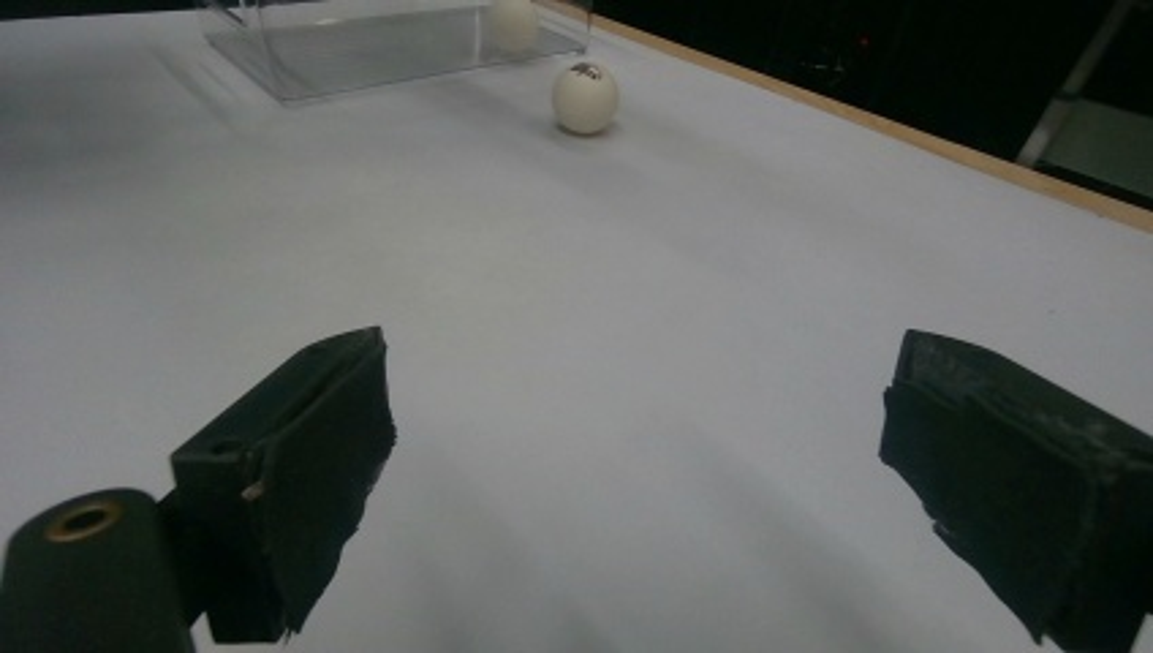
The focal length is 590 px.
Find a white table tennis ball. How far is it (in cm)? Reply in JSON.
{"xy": [586, 96], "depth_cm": 33.4}
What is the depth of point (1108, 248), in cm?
29.9
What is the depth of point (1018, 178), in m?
0.352
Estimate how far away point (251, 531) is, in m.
0.060
